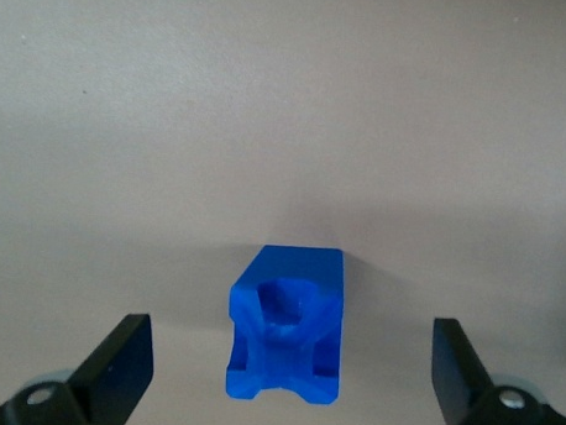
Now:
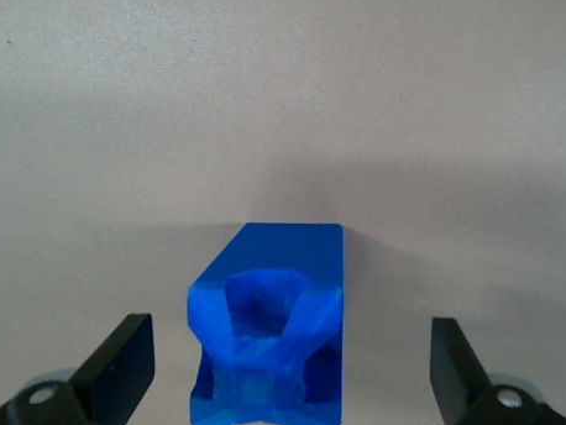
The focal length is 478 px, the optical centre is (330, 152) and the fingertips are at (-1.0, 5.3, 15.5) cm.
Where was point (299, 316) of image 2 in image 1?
[311, 311]
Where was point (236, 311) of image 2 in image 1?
[264, 306]
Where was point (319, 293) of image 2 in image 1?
[327, 296]
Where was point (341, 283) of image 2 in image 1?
[342, 293]
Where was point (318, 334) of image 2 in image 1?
[325, 325]
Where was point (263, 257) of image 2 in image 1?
[284, 269]
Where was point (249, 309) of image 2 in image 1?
[272, 306]
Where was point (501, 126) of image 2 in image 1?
[472, 176]
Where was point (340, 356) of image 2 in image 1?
[338, 347]
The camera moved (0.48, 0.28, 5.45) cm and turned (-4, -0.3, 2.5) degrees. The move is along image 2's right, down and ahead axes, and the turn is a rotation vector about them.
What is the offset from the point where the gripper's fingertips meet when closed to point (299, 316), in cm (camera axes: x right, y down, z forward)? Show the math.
Match in image 1: (311, 311)
Lens distortion: small
Corrected for the turn = (311, 311) rotated by (4, 0.3, -2.5) degrees = (320, 275)
Disparity in y = 275 - 316 = -41 px
Pixels from centre = 275 - 152 = 123 px
Depth = (focal length * move down - pixels from centre * move ahead) / disparity = (478 * 0.28 - 123 * 5.45) / (-41) = (133.84 - 670.35) / (-41) = -536.51 / (-41) = 13.1 cm
Right of the camera = (x - centre x) * depth / focal length = (299 - 330) * 13.1 / 478 = -0.8 cm
Down from the camera = (y - centre y) * depth / focal length = (316 - 152) * 13.1 / 478 = 4.5 cm
Offset = (right, down, depth) - fingertips = (-0.8, 4.5, 13.1) - (-1.0, 5.3, 15.5) = (0.2, -0.8, -2.4) cm
If I closed now, would that point be between the fingertips? maybe
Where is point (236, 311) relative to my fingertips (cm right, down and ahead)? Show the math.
Match in image 1: (264, 306)
Lens distortion: small
Corrected for the turn = (264, 306) rotated by (4, 0.3, -2.5) degrees = (274, 272)
Disparity in y = 272 - 311 = -39 px
Pixels from centre = 272 - 152 = 120 px
Depth = (focal length * move down - pixels from centre * move ahead) / disparity = (478 * 0.28 - 120 * 5.45) / (-39) = (133.84 - 654) / (-39) = -520.16 / (-39) = 13.3 cm
Right of the camera = (x - centre x) * depth / focal length = (236 - 330) * 13.3 / 478 = -2.6 cm
Down from the camera = (y - centre y) * depth / focal length = (311 - 152) * 13.3 / 478 = 4.4 cm
Offset = (right, down, depth) - fingertips = (-2.6, 4.4, 13.3) - (-1.0, 5.3, 15.5) = (-1.6, -0.9, -2.2) cm
If I closed now, would that point be between the fingertips? maybe
